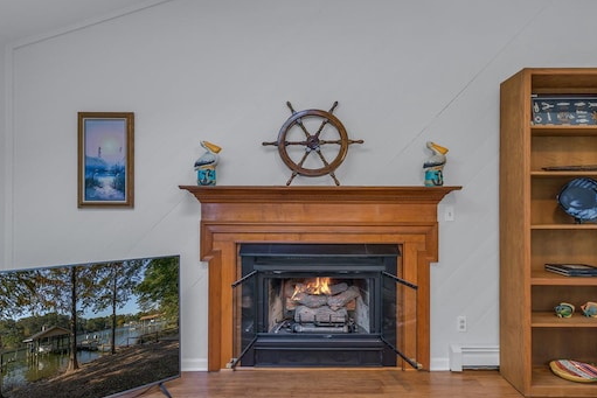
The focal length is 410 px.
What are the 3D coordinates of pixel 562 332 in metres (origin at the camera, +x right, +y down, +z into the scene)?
(1.75, 0.88, 2.61)

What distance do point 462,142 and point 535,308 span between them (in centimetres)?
120

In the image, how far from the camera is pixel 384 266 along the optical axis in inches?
106

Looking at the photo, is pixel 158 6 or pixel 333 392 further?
pixel 158 6

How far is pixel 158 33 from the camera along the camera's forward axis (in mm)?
2763

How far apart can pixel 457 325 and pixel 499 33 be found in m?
1.98

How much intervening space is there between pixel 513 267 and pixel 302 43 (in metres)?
1.98

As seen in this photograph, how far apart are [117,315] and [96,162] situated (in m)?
1.10

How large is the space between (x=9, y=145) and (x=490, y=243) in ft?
10.8

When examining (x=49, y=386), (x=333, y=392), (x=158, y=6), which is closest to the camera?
(x=49, y=386)

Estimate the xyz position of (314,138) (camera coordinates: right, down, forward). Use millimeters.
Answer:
(110, -399, 2683)

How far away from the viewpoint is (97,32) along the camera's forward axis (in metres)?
2.77

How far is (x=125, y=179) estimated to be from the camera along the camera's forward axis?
2733 millimetres

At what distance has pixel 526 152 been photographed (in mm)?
2327

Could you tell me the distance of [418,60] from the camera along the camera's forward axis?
2.72m

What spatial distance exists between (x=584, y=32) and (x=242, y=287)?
112 inches

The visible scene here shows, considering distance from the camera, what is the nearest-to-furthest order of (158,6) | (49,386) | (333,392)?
1. (49,386)
2. (333,392)
3. (158,6)

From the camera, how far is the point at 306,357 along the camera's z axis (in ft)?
8.91

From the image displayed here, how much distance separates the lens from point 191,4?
109 inches

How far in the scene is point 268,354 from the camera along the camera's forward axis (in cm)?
272

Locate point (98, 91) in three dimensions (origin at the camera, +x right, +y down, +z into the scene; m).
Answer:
(-1.33, -0.72, 2.76)

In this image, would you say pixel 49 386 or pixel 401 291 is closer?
pixel 49 386
